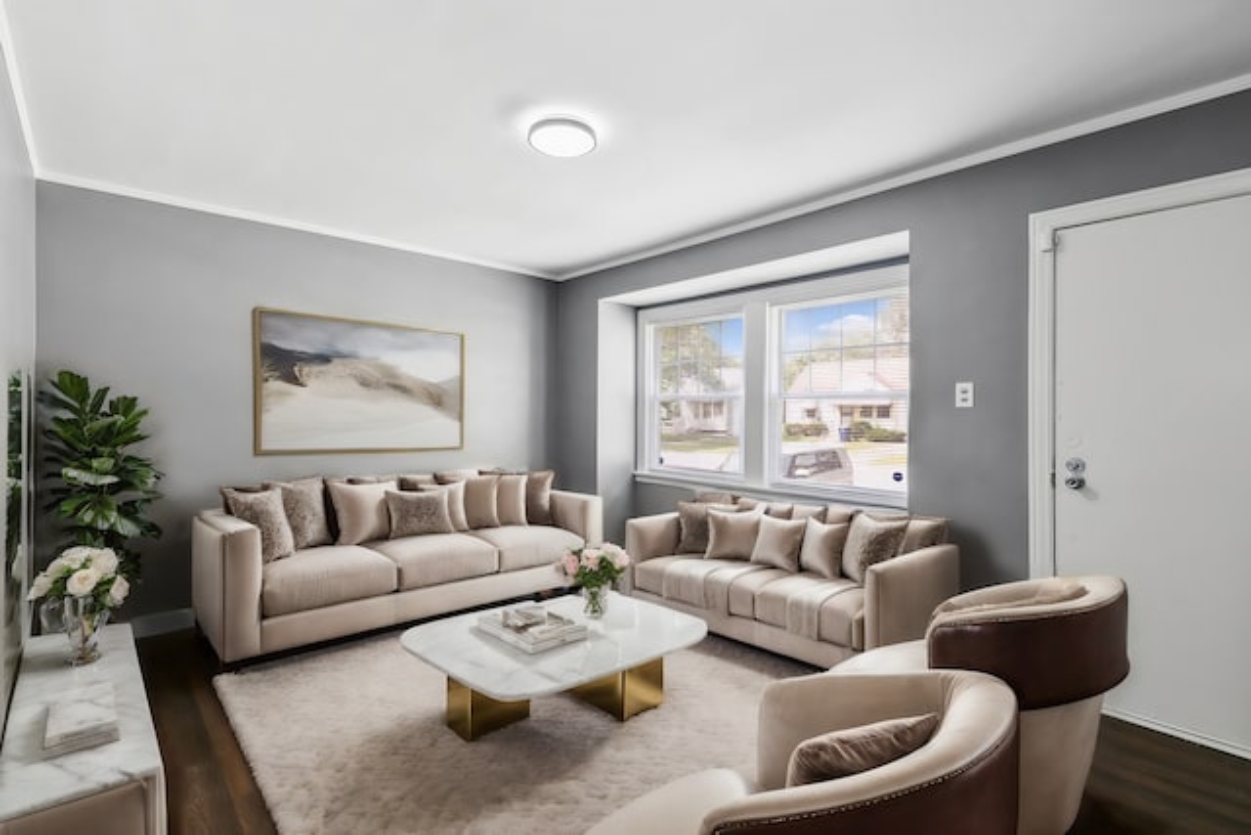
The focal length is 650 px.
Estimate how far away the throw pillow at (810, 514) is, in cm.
388.5
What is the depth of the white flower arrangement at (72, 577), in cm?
229.7
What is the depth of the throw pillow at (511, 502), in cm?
477.3
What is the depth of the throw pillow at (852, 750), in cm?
117.0
